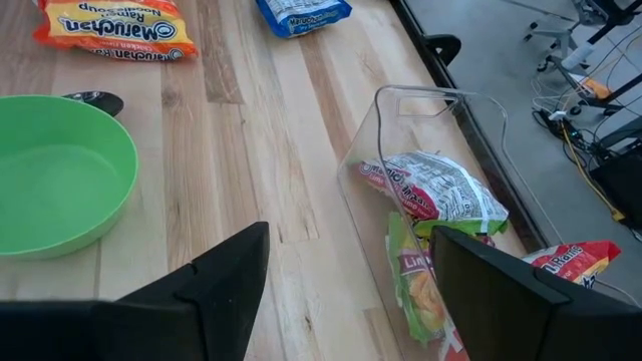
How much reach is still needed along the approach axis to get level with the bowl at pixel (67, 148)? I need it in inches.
Moving straight along its axis, the tool tip reaches the level of the bowl at pixel (67, 148) after 6.2 in.
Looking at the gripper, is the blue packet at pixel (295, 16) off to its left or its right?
Relative to the end effector, the blue packet at pixel (295, 16) falls on the left.
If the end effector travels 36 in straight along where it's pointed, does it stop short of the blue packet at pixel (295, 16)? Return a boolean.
false
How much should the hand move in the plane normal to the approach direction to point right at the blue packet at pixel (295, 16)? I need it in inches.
To center the blue packet at pixel (295, 16) on the tool axis, the gripper moves 1.8 in to the left and 4.3 in up.
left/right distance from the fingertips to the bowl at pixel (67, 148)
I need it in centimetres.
Seen from the wrist camera, the bowl at pixel (67, 148) is offset from the fingertips by 21.5 cm to the left.
